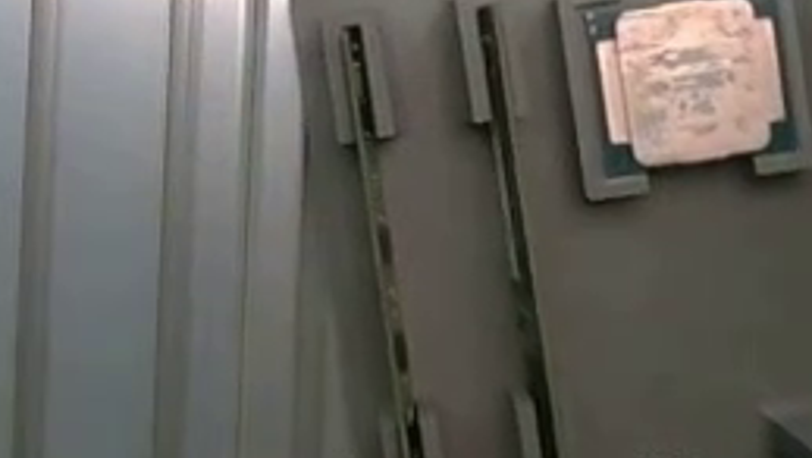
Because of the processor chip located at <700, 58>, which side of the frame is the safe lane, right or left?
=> Left.
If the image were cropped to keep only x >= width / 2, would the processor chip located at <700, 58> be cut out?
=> No.
